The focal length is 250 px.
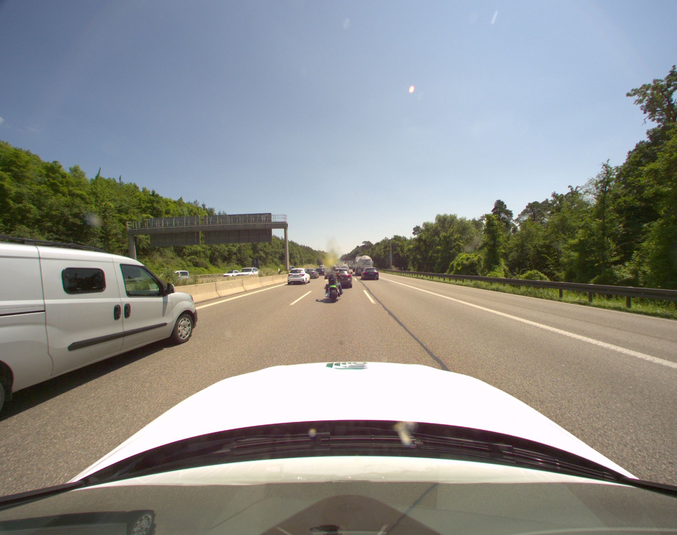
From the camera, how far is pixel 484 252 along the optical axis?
131 feet

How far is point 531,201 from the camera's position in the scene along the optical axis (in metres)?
64.2

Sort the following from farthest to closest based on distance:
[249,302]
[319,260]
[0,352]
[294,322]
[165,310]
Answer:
1. [319,260]
2. [249,302]
3. [294,322]
4. [165,310]
5. [0,352]

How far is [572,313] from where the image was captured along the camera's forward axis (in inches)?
306

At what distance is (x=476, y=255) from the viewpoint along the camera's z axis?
1540 inches

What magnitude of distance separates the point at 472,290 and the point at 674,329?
32.4 feet

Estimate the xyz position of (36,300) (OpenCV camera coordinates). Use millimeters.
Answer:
(-3357, 369, 2776)

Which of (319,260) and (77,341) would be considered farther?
(319,260)

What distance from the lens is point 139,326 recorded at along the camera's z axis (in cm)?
409

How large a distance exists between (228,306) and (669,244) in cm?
2443

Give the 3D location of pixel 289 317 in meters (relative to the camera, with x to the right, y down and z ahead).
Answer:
(-1.65, 1.56, 7.73)

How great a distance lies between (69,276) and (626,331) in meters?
9.99

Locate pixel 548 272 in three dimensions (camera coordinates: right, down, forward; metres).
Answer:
(26.40, 0.76, 32.59)

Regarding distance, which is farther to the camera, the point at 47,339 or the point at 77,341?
the point at 77,341

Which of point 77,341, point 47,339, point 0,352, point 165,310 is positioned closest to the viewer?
point 0,352

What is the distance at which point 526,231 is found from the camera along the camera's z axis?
38235 millimetres

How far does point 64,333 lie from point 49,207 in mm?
43162

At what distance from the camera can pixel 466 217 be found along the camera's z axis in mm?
51328

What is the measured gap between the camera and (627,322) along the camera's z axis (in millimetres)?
6441

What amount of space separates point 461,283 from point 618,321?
13.7 m

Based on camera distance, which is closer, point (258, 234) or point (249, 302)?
point (249, 302)

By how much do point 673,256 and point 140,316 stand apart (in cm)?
2505

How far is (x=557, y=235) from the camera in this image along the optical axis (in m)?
34.1
